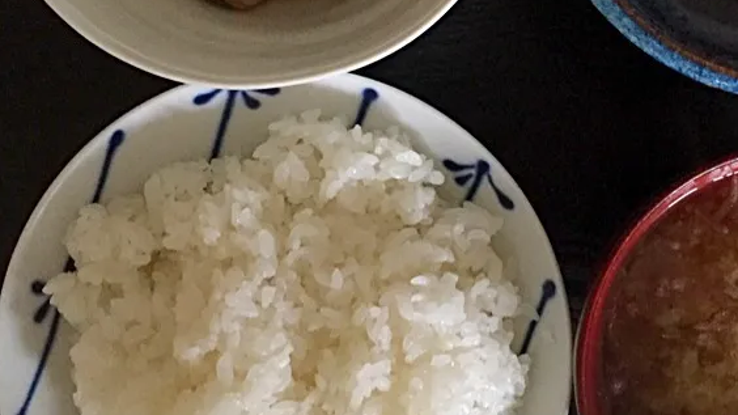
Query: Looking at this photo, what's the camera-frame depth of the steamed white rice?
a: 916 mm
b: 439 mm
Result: b
